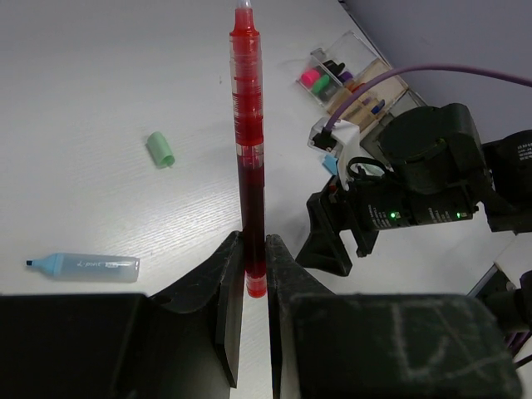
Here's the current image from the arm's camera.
What is the maximum extent of the green eraser, in metres? Round it. Tell me briefly. -> 0.05 metres.
0.01 metres of clearance, enough for the green eraser? -> No
Jaw opening for the pale blue highlighter, in metres? Round it. Tell me briefly. -> I'd put it at 0.03 metres.
How far does the camera sit from the thin red pen, in metres? Round it. Tell me briefly. -> The camera is 0.10 metres from the thin red pen.
Please tell me whether the pale blue highlighter or the green eraser is farther from the camera. Tell me briefly. -> My answer is the green eraser.
How far is the thin red pen at (248, 150) from the green eraser at (160, 149), in metres? Round it. Tell me briefly. -> Looks like 0.33 metres.
